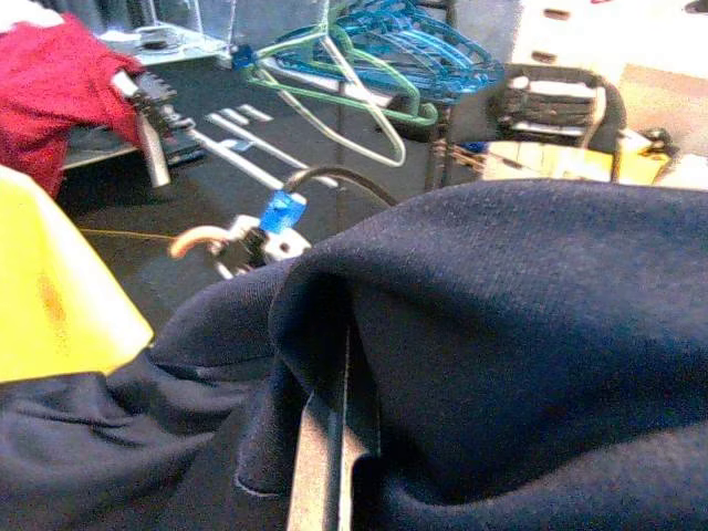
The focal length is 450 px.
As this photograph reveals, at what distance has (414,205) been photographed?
7.5cm

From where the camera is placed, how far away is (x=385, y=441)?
7.9 cm

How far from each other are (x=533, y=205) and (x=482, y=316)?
17mm

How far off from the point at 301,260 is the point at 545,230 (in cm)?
4.1

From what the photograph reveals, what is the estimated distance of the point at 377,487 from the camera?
0.069 metres

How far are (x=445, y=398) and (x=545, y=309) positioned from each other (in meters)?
0.022

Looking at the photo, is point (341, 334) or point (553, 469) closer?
point (553, 469)

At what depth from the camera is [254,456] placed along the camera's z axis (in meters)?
0.090

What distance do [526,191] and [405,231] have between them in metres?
0.019

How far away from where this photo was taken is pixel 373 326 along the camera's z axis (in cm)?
7.8

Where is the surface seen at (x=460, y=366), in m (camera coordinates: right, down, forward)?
(0.015, 0.015, 0.066)

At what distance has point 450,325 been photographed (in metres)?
0.066

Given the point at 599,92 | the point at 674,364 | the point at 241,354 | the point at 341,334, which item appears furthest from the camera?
the point at 599,92

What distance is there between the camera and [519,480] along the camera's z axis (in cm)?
6.4

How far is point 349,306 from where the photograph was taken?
0.279 ft

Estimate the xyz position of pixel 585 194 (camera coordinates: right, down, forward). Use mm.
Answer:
(31, -10, 61)

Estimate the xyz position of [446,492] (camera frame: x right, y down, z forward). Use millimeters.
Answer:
(14, 37, 71)

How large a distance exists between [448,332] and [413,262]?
0.46 inches

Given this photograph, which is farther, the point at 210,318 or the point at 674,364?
the point at 210,318

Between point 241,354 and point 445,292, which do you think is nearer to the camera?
point 445,292

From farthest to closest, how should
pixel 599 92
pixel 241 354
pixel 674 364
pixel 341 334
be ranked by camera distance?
pixel 599 92
pixel 241 354
pixel 341 334
pixel 674 364

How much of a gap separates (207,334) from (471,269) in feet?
0.342

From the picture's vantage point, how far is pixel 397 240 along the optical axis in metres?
0.070
